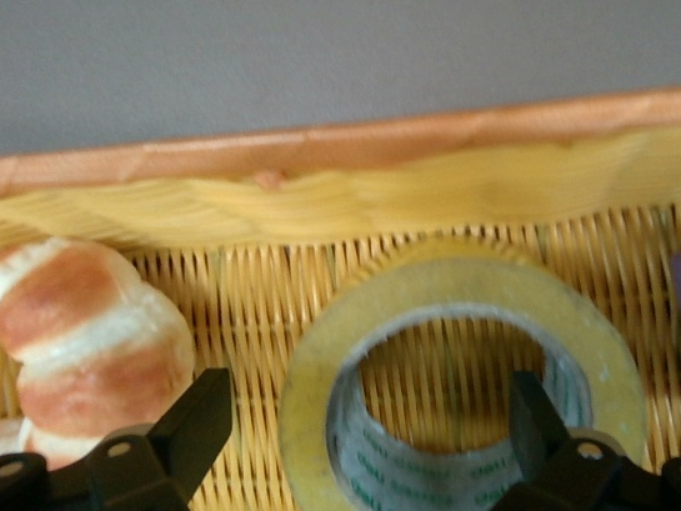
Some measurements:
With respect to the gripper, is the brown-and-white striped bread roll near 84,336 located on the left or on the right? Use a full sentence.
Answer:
Measured against the claw, the brown-and-white striped bread roll near 84,336 lies left.
